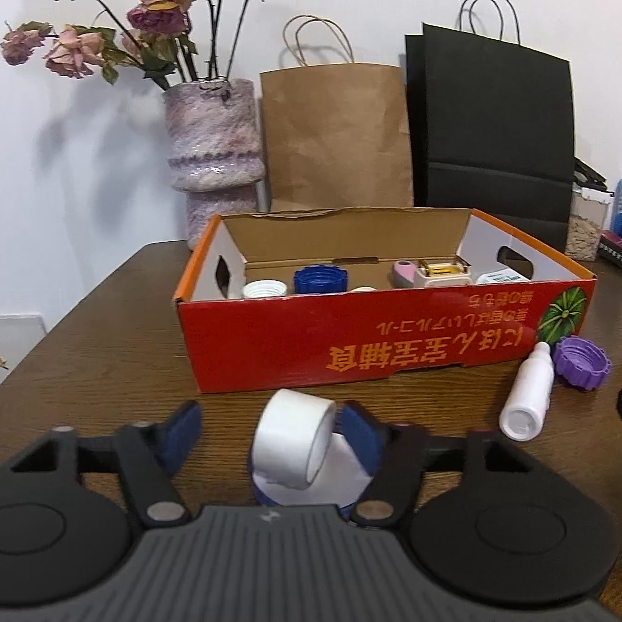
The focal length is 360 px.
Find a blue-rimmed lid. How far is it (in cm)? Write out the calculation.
Position in the image: (315, 279)
Edge pixels: (293, 279), (347, 278)
Size in the image = sqrt((347 - 293)^2 + (279 - 278)^2) = 54 px
Real size ≈ 5.2 cm
Distance from the camera = focal length * real size / size in the image = 360 * 5.2 / 54 = 34.7 cm
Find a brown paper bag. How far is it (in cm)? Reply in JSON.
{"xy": [336, 126], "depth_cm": 43.6}
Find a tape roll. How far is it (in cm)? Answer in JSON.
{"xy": [293, 435], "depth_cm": 14.8}
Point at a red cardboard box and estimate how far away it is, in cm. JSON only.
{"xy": [349, 335], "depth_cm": 21.6}
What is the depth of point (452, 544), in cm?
4.6
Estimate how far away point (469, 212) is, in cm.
40.2
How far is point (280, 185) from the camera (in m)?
0.499
